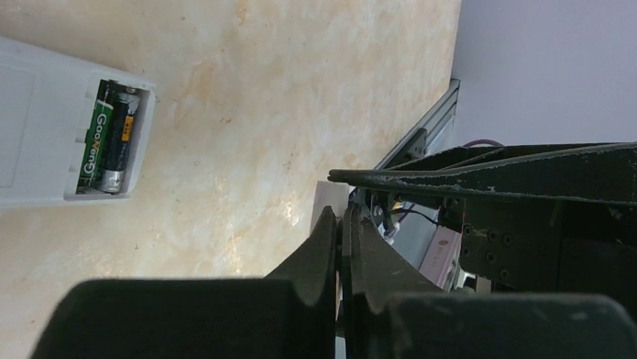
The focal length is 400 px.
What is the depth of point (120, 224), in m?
0.19
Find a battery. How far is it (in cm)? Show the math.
Location: (126, 101)
Opposite edges: (107, 192), (129, 88)
Size in the image = √((129 - 107)² + (192 - 88)²) = 106 px
Actual size ≈ 4.4 cm
Distance = focal length · actual size / size in the image = 400 · 4.4 / 106 = 16.6 cm
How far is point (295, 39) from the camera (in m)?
0.27
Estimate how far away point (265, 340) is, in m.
0.03
